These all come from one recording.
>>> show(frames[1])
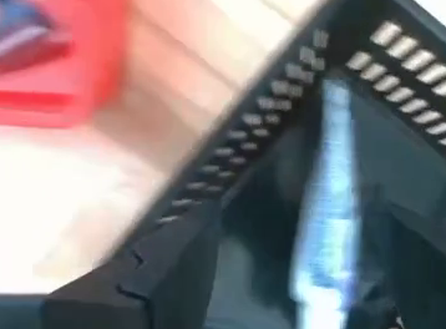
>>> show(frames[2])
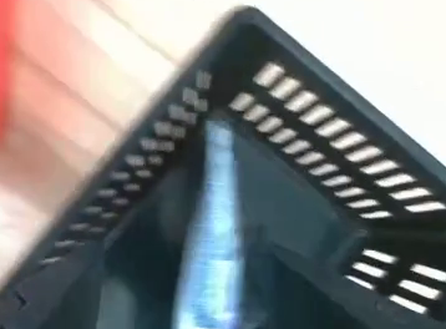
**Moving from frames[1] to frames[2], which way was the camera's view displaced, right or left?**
Right.

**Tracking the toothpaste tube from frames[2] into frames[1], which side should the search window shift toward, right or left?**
Right.

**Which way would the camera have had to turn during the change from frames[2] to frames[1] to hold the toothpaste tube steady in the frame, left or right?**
Right.

